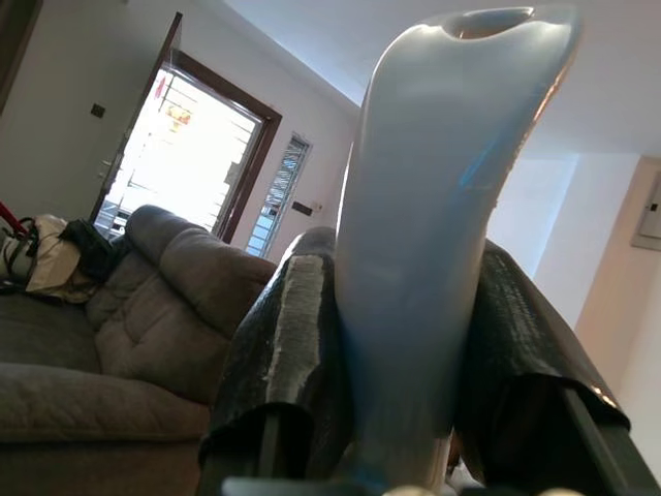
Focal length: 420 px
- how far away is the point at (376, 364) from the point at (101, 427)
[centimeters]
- 98.8 cm
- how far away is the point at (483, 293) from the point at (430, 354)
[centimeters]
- 1.2 cm
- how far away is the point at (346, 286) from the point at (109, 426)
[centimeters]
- 99.3 cm
